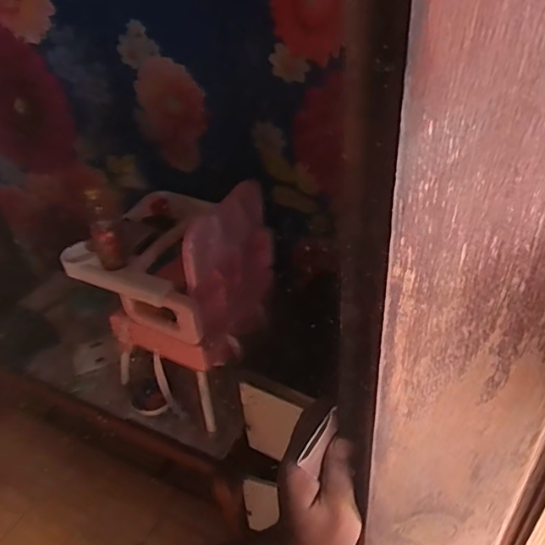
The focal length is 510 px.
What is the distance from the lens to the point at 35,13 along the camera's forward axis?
4.211 ft

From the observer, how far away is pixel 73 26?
47.47 inches

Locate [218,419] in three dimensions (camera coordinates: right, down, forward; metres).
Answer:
(-0.131, 0.359, 1.252)

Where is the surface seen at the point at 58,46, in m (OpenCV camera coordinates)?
(-0.543, -0.573, 1.301)

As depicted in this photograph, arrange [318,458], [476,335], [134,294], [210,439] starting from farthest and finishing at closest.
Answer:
[210,439]
[134,294]
[318,458]
[476,335]

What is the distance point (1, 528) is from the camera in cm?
162.8

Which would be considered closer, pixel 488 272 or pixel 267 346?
pixel 488 272

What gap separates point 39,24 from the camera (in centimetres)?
130.8

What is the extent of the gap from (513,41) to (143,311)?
3.528 ft

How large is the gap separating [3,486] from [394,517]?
67.50 inches

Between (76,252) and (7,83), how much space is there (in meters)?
0.646

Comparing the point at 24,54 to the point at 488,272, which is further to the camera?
the point at 24,54

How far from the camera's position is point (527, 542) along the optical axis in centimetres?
40.2

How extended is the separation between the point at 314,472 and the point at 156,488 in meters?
1.248

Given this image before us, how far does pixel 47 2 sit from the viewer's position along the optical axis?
124.5cm

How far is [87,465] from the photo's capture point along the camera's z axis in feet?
5.355

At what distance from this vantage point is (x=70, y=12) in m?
1.186

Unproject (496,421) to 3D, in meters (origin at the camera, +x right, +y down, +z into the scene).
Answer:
(0.132, 0.088, 0.302)

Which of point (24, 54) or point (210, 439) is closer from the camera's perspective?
point (210, 439)

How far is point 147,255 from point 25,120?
829mm

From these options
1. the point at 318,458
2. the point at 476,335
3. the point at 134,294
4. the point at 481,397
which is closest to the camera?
the point at 476,335

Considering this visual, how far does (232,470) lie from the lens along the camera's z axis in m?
1.257
